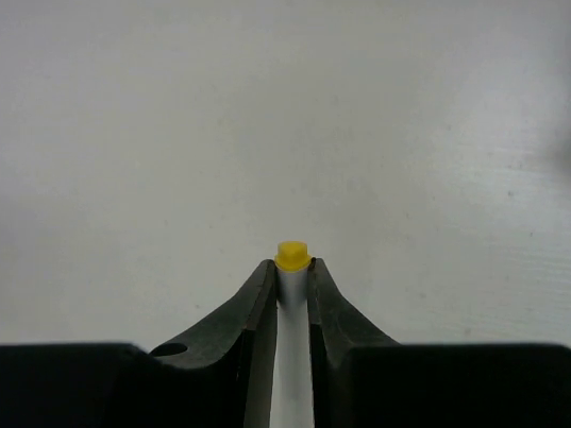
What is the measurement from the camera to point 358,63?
291 millimetres

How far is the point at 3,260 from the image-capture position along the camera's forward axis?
1.343ft

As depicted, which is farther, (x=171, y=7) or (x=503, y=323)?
(x=171, y=7)

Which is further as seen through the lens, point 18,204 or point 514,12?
point 18,204

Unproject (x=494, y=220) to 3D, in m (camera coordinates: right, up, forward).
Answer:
(0.129, -0.004, 0.250)

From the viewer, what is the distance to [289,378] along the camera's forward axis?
162 mm

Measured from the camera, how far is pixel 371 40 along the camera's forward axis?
28.9 centimetres

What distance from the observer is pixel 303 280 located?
5.68 inches

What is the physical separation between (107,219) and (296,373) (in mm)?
261

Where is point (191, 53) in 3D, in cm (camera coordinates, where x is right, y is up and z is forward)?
(-7.6, 13.1, 34.5)

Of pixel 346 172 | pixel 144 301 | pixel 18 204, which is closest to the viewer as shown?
pixel 346 172

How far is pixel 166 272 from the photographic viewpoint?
33.8 cm

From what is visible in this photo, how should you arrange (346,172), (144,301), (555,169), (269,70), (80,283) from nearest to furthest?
(555,169) → (346,172) → (269,70) → (144,301) → (80,283)

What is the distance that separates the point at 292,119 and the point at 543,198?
0.568 feet

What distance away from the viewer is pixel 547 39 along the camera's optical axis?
24.7 centimetres

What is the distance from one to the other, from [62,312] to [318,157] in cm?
26.5

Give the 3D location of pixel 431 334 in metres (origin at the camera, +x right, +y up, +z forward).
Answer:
(0.092, -0.076, 0.259)

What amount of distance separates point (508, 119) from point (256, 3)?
0.21 m

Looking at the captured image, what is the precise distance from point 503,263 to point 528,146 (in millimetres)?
74

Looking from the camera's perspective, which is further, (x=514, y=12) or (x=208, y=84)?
(x=208, y=84)

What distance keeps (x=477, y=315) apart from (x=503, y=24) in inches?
7.25

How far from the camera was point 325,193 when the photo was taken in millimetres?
292

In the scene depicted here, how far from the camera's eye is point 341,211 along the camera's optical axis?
0.942 ft
